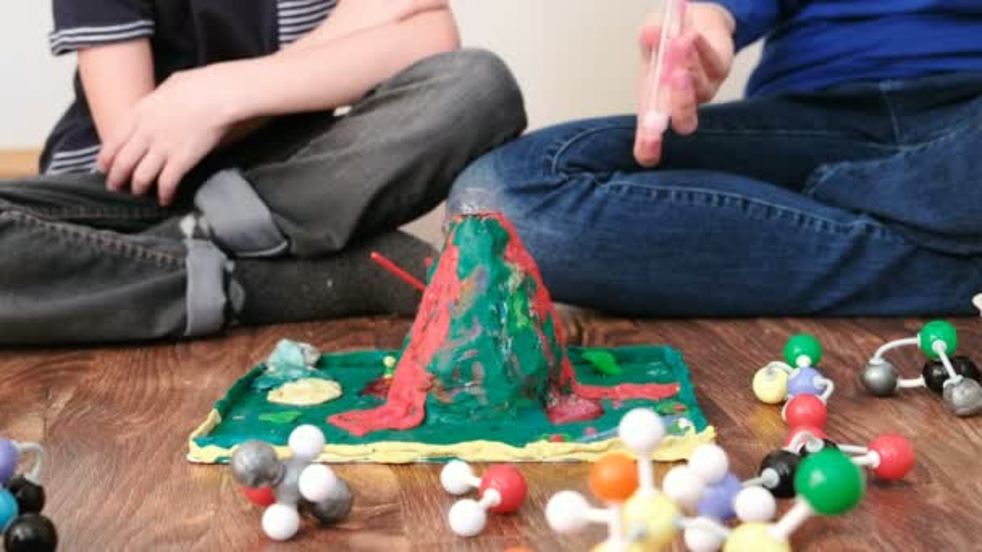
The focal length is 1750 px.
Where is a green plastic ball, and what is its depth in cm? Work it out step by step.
Location: (830, 481)
Opposite edges: (800, 465), (861, 499)
Apparent span = sqrt((861 - 800)**2 + (499 - 465)**2) = 70 px
Actual span ~ 3.0 cm
Distance from the camera = focal length * actual span / apparent span = 1750 * 3.0 / 70 = 75.0 cm
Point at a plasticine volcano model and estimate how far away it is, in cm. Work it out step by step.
Location: (462, 378)
Opposite edges: (220, 402), (680, 359)
Apparent span = sqrt((680 - 220)**2 + (402 - 359)**2) = 462 px
Actual span ~ 26.6 cm
Distance from the camera = focal length * actual span / apparent span = 1750 * 26.6 / 462 = 100.8 cm
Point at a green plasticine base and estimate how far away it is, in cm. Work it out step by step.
Location: (446, 430)
Opposite edges: (194, 439), (693, 396)
Apparent span = sqrt((693 - 194)**2 + (439 - 396)**2) = 501 px
Actual span ~ 29.5 cm
Distance from the camera = focal length * actual span / apparent span = 1750 * 29.5 / 501 = 103.0 cm
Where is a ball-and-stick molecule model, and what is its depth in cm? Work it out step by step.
Location: (291, 483)
Opposite edges: (233, 452), (348, 514)
Apparent span = sqrt((348 - 233)**2 + (514 - 452)**2) = 131 px
Actual span ~ 6.4 cm
Distance from the camera = focal length * actual span / apparent span = 1750 * 6.4 / 131 = 85.5 cm
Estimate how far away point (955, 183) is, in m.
1.284
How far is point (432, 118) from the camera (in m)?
1.343
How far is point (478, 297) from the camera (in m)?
0.998
